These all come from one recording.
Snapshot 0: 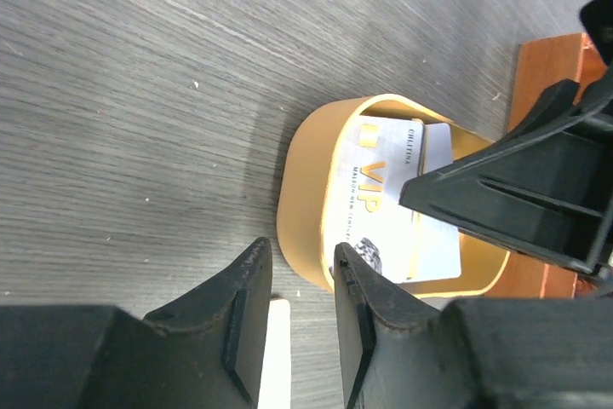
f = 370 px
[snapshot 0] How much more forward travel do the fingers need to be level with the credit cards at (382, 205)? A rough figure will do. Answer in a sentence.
The approach depth from the fingertips to the credit cards at (382, 205) is about 4 centimetres.
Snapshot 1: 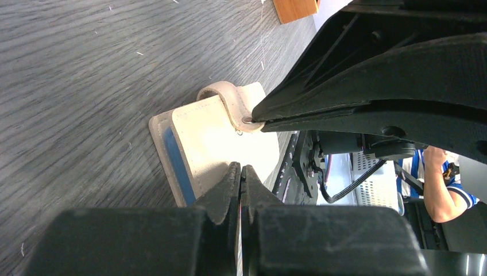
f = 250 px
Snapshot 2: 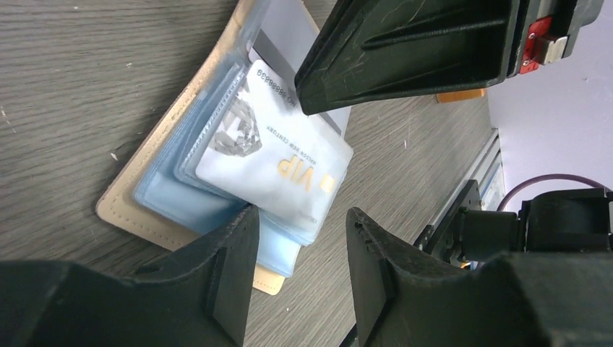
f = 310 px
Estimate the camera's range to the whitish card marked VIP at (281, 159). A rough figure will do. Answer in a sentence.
The distance from the camera to the whitish card marked VIP at (281, 159) comes out to 15 centimetres.
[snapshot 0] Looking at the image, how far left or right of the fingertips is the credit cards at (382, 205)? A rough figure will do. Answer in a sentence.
In the left-right direction, the credit cards at (382, 205) are displaced from the claw by 4 centimetres to the right.
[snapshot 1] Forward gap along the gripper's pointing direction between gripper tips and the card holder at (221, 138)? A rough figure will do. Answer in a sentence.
The card holder at (221, 138) lies ahead of the gripper tips, along the gripper axis, by 1 centimetre.
